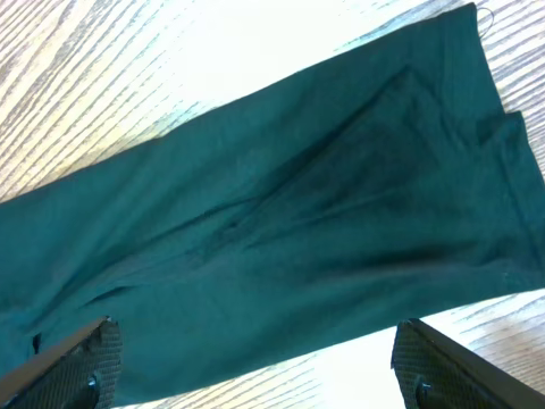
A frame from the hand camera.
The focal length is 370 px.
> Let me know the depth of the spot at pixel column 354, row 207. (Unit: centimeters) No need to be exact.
26 cm
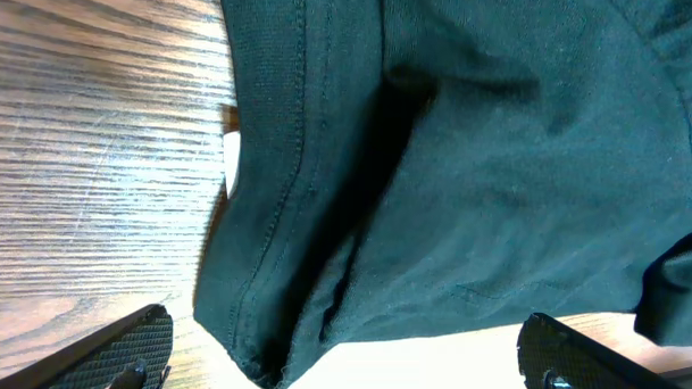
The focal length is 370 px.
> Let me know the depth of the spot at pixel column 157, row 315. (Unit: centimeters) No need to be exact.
9 cm
